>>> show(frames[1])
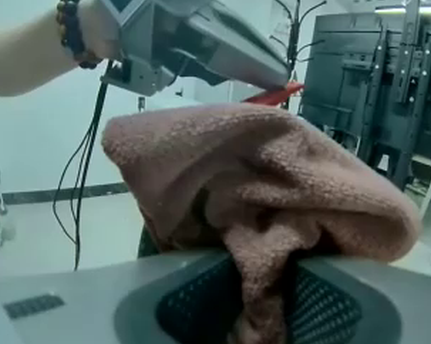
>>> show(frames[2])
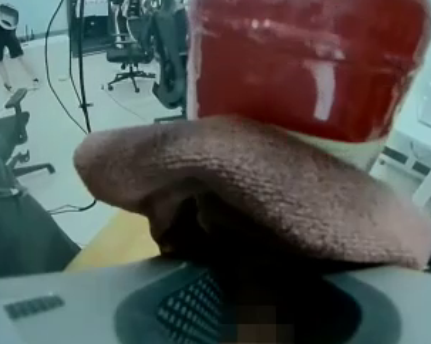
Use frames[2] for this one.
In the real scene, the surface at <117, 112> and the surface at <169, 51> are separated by 124.3 cm, point to point.
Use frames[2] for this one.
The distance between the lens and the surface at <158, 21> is 121.8 cm.
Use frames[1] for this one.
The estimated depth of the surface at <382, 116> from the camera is 81.4 cm.
